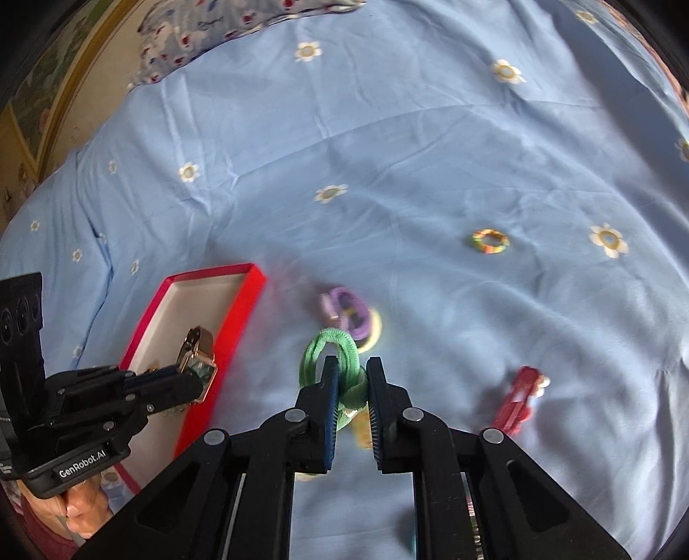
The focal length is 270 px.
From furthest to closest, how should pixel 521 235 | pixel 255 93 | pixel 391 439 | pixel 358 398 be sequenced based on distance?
pixel 255 93 > pixel 521 235 > pixel 358 398 > pixel 391 439

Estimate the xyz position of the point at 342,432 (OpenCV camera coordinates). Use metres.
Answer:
(-0.005, 0.090, 0.158)

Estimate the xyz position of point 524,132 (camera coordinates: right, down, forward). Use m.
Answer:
(0.232, -0.216, 0.245)

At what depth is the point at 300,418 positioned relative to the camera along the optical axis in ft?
0.25

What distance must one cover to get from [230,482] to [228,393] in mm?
175

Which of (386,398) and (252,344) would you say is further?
(252,344)

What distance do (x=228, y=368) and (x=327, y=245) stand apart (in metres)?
0.15

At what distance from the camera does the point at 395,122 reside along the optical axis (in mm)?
316

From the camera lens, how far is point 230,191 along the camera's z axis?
0.43 m

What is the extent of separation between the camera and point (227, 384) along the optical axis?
0.712 ft

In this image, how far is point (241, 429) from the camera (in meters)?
0.18

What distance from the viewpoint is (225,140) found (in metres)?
0.40

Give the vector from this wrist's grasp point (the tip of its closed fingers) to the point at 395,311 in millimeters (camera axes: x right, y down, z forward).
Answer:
(31, -25, 56)

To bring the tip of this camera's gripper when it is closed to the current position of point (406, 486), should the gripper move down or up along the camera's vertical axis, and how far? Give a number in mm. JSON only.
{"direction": "down", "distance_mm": 73}

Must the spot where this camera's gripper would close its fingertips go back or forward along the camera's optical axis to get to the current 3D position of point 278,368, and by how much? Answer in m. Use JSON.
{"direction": "forward", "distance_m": 0.080}

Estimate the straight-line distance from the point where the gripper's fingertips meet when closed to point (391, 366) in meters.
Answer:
0.05

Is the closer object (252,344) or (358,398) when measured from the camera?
(358,398)

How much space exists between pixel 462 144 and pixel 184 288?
443mm

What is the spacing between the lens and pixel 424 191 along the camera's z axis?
0.27m

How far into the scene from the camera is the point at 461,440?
0.224ft

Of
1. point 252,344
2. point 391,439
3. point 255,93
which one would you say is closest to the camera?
point 391,439

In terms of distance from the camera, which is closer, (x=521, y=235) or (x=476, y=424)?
(x=476, y=424)

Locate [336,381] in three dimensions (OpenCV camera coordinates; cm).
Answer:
(-0.5, 3.4, 10.1)

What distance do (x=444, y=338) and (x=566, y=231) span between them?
0.534ft

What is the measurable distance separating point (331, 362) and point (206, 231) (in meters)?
0.46

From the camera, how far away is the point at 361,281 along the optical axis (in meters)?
0.21

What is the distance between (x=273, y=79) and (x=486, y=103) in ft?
1.16
